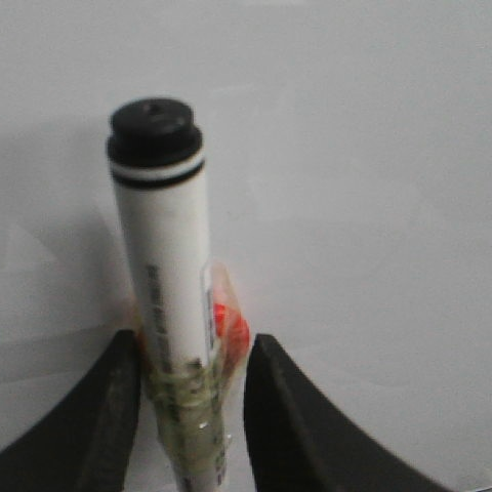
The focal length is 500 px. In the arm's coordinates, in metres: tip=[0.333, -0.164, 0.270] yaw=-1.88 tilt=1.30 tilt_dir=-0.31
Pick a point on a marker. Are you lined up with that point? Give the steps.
Marker: pixel (167, 268)
Going straight down, the gripper lands at: (195, 369)
Offset right in the picture ~ -0.006 m
Offset up in the picture ~ -0.007 m, ignoring height (the point only appears above the landing spot because of the viewpoint)
Picture right, in the arm's axes = (cos(yaw), sin(yaw)) = (cos(-1.88), sin(-1.88)) = (-0.304, -0.953)
Picture up, in the arm's axes = (-sin(yaw), cos(yaw)) = (0.953, -0.304)
Move = offset right * picture right + offset up * picture up = -0.006 * (-0.304, -0.953) + (-0.007) * (0.953, -0.304) = (-0.005, 0.008) m
New position = tip + move = (0.333, -0.164) + (-0.005, 0.008) = (0.328, -0.156) m
Distance to move = sqrt((-0.005)**2 + 0.008**2) = 0.009 m
Lined up (within 0.02 m)? 0.009 < 0.02, so yes
